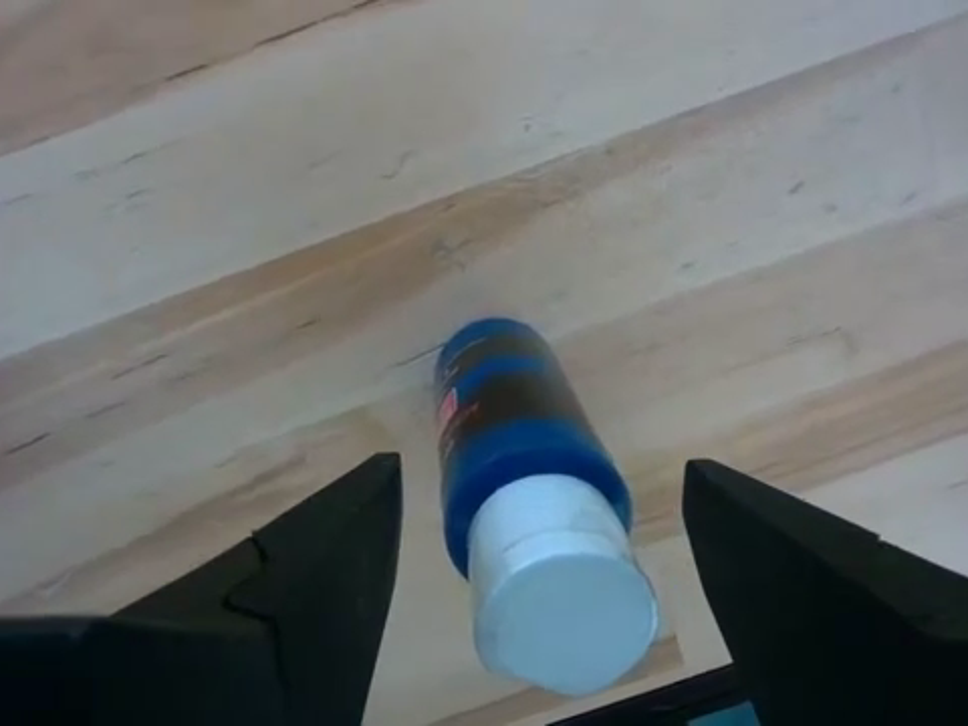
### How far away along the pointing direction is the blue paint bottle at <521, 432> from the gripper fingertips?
0.009 m

